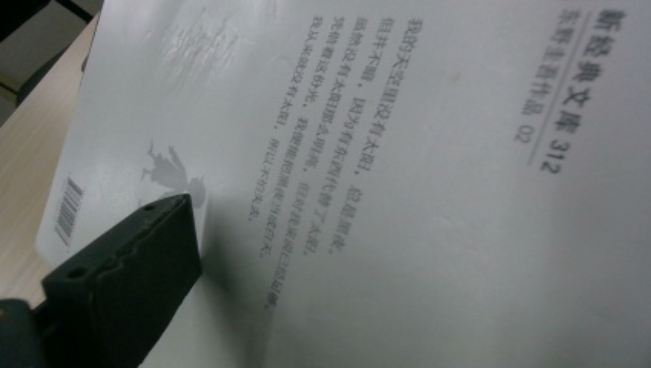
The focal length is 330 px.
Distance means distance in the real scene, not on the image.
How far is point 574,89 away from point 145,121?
10.7 cm

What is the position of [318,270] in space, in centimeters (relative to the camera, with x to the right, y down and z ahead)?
(-0.2, 1.8, 7.0)

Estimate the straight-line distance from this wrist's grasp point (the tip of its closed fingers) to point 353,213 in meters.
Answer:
0.046

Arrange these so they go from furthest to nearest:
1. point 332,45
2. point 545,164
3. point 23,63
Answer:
point 23,63 → point 332,45 → point 545,164

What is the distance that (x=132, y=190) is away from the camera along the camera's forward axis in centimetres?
9.8

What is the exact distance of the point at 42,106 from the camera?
1.106ft

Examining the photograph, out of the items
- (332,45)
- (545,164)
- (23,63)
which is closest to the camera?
(545,164)

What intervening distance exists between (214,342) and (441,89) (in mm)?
77

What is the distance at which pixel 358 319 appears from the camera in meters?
0.067

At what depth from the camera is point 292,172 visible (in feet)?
0.263

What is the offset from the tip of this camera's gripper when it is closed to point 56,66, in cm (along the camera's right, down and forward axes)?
(-31.5, -14.1, 26.1)

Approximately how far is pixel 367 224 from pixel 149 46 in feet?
0.289

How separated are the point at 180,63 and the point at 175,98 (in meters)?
0.010

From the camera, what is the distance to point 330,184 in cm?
7.1

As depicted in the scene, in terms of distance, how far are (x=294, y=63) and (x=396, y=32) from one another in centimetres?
2.4

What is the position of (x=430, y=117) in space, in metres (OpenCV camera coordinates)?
(0.020, -0.013, 0.063)

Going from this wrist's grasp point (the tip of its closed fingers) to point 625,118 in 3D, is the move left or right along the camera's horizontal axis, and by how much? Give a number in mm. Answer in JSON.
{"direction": "right", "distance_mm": 42}

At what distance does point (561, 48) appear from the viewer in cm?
6.2

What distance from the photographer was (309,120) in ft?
0.246

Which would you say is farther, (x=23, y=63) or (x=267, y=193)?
(x=23, y=63)

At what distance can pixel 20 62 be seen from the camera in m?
1.142

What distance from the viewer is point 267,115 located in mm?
79

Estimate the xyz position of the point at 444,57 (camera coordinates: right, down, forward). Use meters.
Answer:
(0.025, -0.027, 0.071)

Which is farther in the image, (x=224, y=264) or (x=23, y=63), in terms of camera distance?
(x=23, y=63)

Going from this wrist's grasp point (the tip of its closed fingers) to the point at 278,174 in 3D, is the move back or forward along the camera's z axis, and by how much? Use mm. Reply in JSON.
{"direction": "back", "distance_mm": 37}

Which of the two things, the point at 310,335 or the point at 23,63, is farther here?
the point at 23,63

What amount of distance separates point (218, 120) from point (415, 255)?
58 mm
